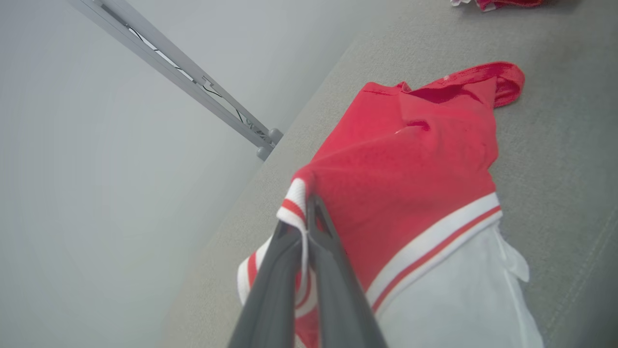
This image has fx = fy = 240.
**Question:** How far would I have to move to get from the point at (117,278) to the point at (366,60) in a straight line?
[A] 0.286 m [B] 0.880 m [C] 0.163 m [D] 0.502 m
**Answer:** B

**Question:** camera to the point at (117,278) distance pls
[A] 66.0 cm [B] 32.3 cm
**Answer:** A

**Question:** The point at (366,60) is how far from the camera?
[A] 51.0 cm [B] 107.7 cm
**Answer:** A

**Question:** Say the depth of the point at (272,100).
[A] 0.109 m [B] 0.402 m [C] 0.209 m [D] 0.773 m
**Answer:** D

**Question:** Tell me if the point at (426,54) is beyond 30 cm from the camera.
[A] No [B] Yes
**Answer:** B

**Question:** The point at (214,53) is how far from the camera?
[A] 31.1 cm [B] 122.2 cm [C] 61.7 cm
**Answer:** C

